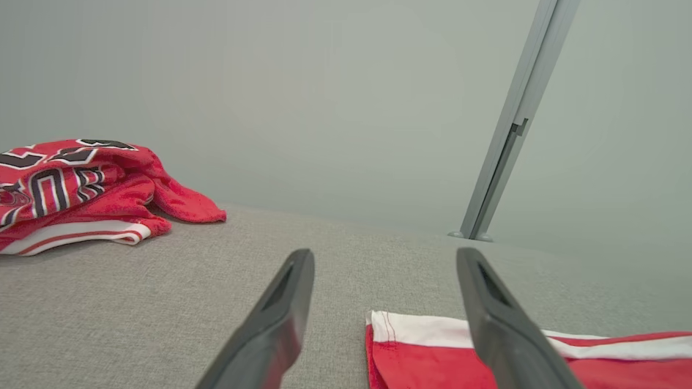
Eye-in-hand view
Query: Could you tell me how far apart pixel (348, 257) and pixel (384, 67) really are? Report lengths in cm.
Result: 38.1
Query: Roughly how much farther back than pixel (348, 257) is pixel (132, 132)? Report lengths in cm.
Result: 31.3
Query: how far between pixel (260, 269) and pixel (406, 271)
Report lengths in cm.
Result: 13.8
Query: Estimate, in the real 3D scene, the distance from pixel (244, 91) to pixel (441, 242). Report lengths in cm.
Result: 42.7
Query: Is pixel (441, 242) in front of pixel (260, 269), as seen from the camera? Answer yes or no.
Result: no
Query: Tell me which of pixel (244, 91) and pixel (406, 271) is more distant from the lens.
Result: pixel (244, 91)
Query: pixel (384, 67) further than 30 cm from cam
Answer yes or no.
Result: yes
